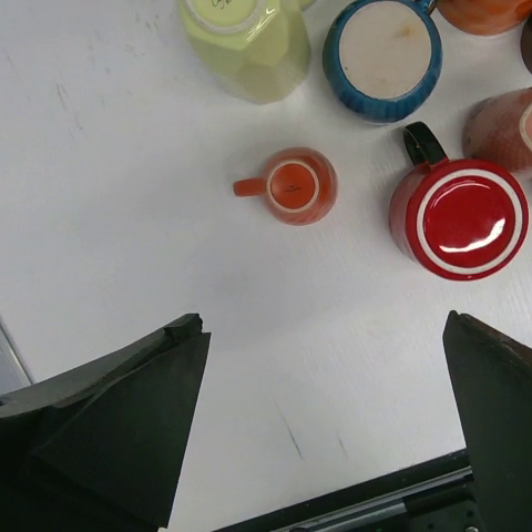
Prompt: False or true: from the camera, it is false that the blue mug @ (384, 43) is left of the orange mug @ (297, 183)?
Response: True.

Prompt: In the camera image, is it false that the orange mug @ (297, 183) isn't on the blue mug @ (384, 43)'s left?
Response: Yes.

Prompt: Turn the image a quarter turn anticlockwise: which of the blue mug @ (384, 43) or the orange mug @ (297, 183) is then nearer the right-hand edge?
Response: The orange mug.

